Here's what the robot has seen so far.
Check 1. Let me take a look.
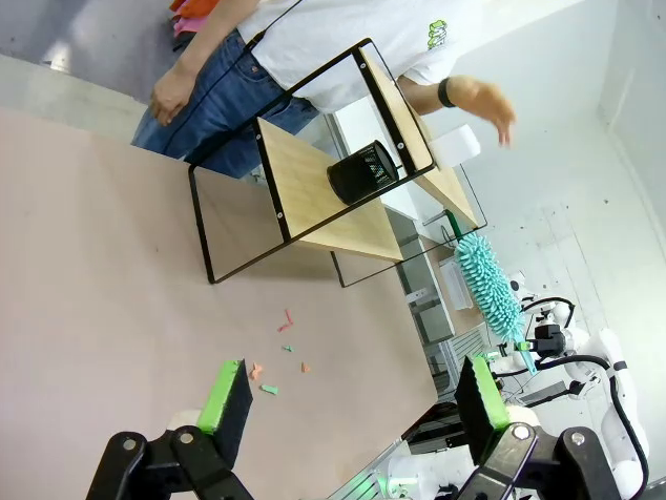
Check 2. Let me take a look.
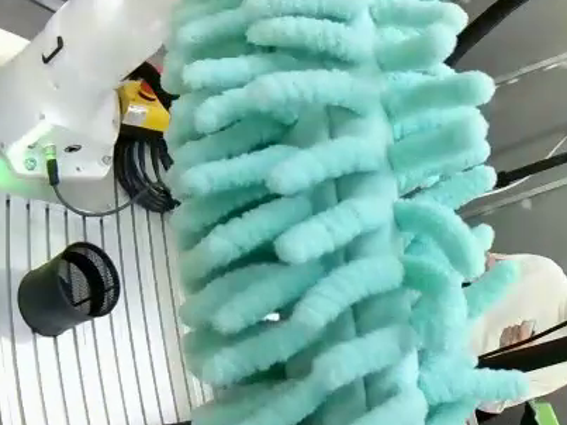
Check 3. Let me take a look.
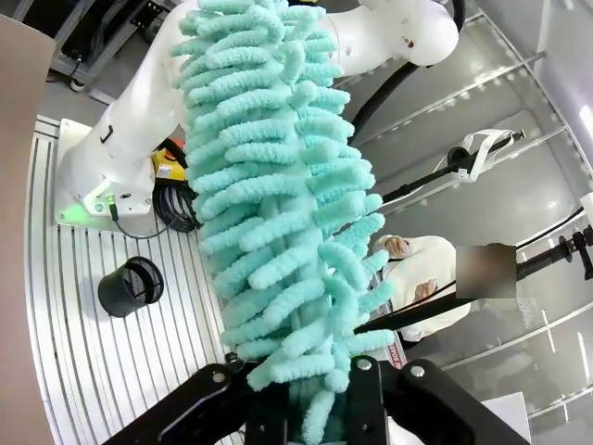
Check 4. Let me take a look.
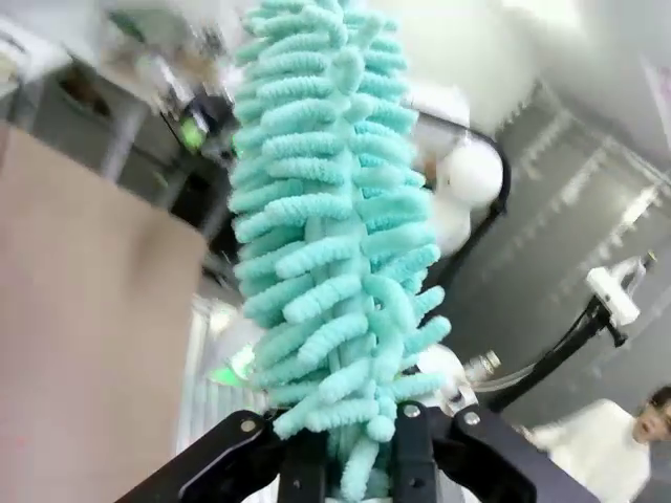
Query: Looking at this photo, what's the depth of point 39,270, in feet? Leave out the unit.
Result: 1.6
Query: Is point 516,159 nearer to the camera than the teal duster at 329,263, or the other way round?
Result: teal duster at 329,263
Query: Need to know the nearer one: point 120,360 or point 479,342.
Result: point 120,360
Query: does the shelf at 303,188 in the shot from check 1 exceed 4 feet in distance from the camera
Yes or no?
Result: no
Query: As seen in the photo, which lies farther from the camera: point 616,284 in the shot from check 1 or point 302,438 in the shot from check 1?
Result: point 616,284 in the shot from check 1
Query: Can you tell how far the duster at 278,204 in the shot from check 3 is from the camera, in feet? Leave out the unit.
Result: 0.4
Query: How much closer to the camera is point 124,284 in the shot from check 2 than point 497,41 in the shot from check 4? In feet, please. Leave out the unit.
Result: 5.9
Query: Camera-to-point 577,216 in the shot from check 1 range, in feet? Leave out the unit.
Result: 10.6
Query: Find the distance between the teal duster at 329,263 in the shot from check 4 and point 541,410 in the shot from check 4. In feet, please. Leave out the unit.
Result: 8.9
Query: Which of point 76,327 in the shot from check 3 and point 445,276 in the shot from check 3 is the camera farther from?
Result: point 445,276 in the shot from check 3
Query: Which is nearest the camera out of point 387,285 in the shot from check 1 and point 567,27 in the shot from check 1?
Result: point 387,285 in the shot from check 1
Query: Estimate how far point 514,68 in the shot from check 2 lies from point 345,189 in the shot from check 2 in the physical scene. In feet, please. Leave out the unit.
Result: 8.5
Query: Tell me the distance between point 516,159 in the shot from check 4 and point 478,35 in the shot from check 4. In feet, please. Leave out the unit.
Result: 3.5
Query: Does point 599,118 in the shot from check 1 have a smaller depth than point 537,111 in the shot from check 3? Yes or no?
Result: no
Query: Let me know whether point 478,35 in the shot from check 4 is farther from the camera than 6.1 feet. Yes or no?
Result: yes
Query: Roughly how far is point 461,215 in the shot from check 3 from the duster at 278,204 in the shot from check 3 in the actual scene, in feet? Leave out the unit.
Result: 8.2
